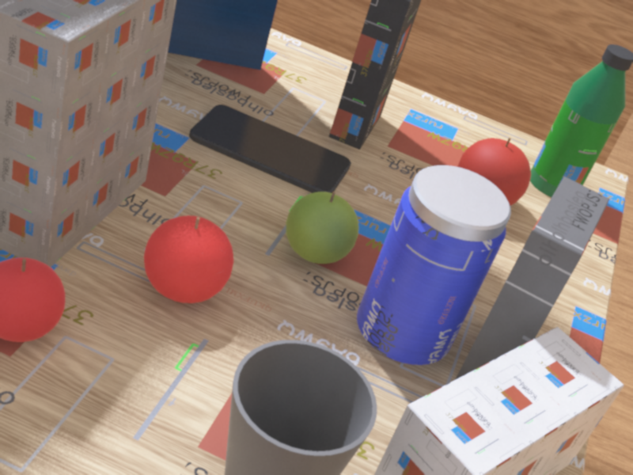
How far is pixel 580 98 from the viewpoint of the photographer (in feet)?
3.115

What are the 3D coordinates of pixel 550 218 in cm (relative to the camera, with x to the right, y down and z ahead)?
(17.1, -1.4, 67.0)

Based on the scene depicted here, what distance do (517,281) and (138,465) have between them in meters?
0.300

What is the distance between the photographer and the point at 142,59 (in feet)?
2.385

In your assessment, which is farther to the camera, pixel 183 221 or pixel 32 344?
pixel 183 221

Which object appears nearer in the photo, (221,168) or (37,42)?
(37,42)

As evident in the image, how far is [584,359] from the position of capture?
66.7 cm

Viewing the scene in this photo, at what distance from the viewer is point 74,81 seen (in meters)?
0.637

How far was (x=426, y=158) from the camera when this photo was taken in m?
1.010

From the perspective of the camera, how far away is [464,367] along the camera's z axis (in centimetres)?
73.9

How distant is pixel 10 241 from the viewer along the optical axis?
0.727 meters

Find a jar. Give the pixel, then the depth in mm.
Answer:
(433, 264), 682 mm

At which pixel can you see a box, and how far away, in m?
[539,273], 0.666 m

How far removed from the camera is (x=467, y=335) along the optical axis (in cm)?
80.0

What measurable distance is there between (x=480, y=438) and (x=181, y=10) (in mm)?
623

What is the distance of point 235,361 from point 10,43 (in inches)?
11.12

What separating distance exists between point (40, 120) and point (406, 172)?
0.439 m

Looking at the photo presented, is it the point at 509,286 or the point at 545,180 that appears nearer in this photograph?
the point at 509,286

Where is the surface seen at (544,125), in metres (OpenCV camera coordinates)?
(0.357, -0.175, 1.437)
